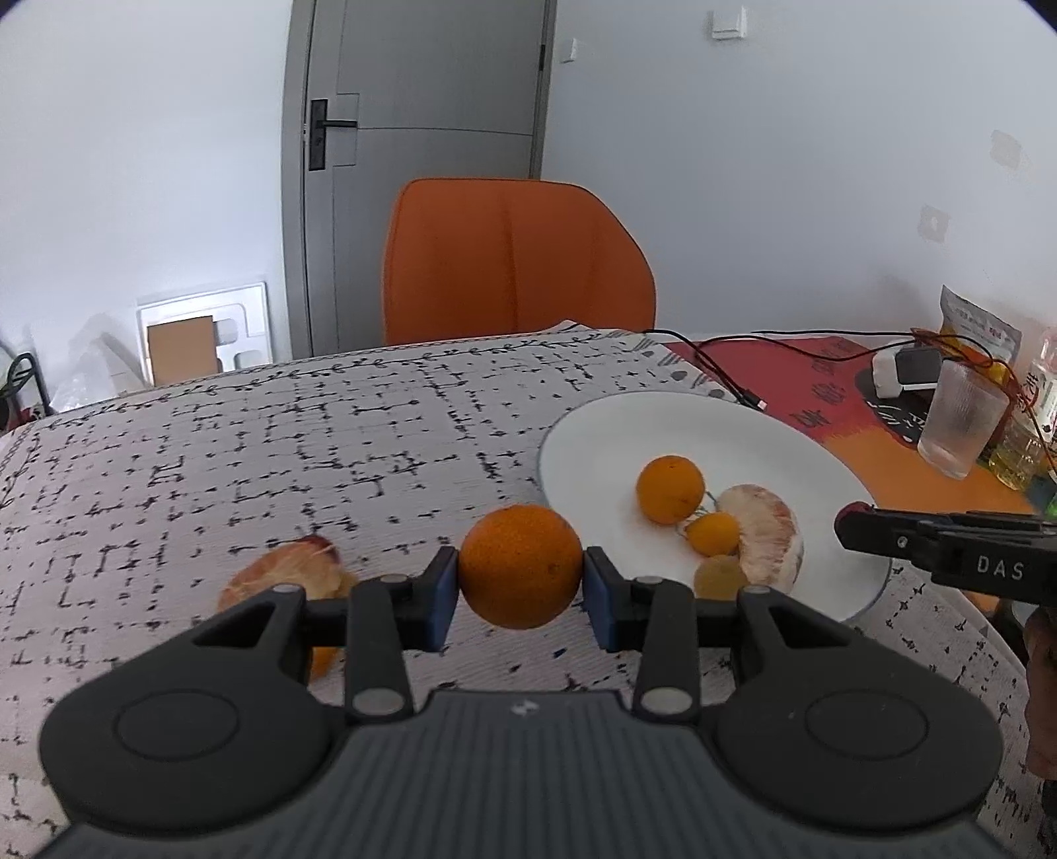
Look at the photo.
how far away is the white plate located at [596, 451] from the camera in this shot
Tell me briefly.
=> The camera sees the white plate located at [596, 451] at a depth of 28.9 centimeters.
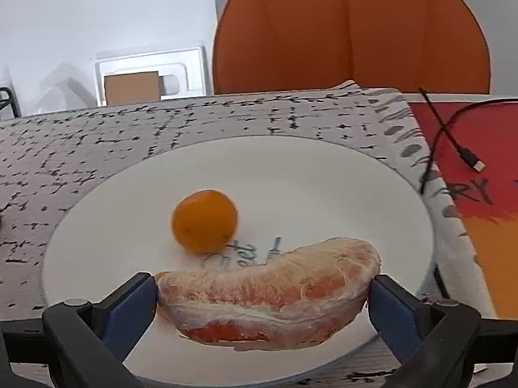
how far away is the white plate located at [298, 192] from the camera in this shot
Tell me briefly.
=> The camera sees the white plate located at [298, 192] at a depth of 28.5 centimeters.
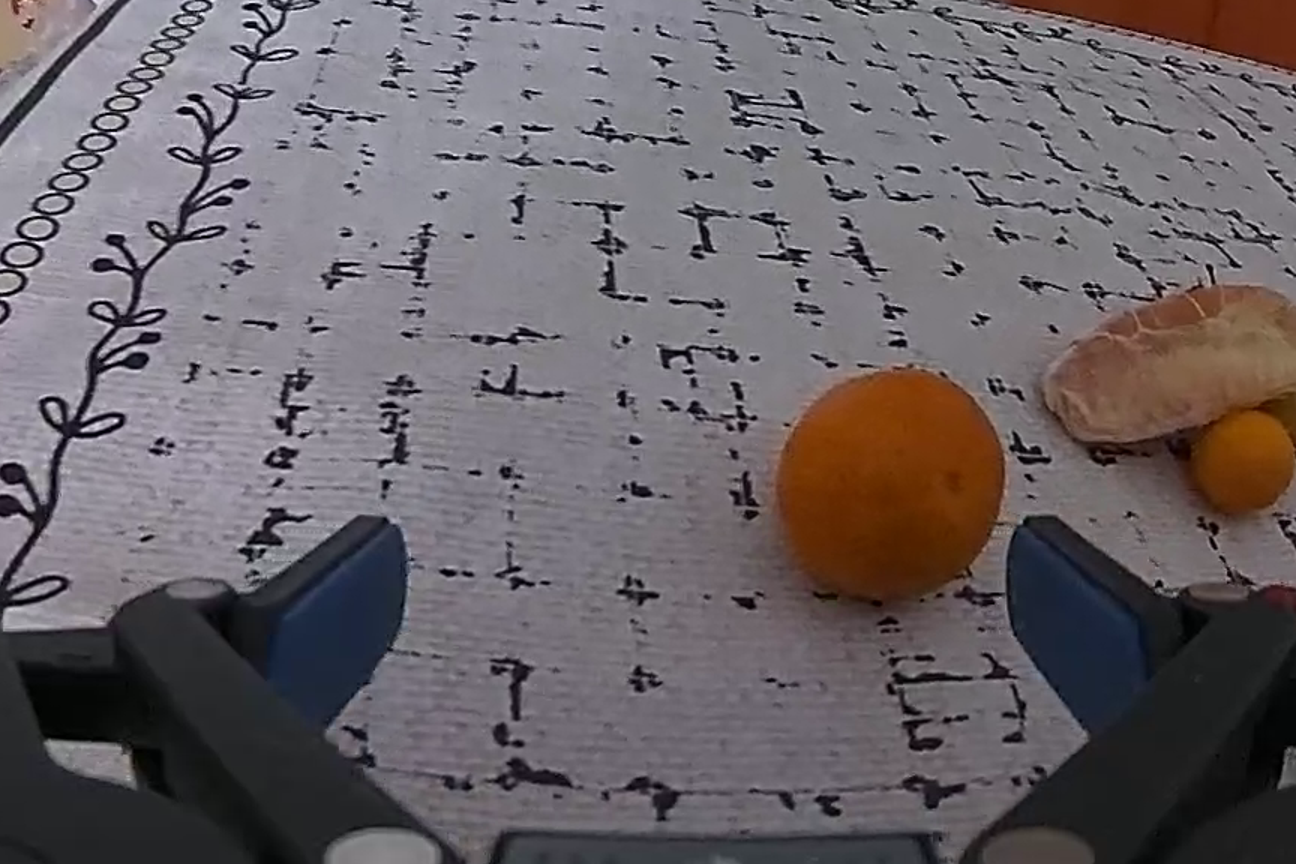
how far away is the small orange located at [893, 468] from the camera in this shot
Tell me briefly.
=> The camera sees the small orange located at [893, 468] at a depth of 18.2 centimeters.
